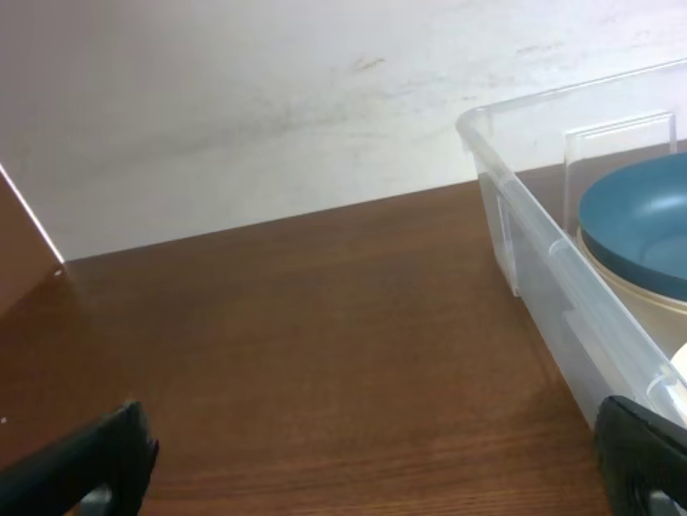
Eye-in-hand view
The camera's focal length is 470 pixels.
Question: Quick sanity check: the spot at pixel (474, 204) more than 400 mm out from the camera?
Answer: Yep

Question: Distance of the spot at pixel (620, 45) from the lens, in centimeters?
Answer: 50.4 cm

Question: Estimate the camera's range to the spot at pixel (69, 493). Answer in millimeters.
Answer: 74 mm

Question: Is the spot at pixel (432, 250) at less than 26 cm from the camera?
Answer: Nope

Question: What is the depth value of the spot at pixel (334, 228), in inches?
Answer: 23.2 in

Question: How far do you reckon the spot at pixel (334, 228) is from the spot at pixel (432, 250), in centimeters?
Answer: 15.4 cm

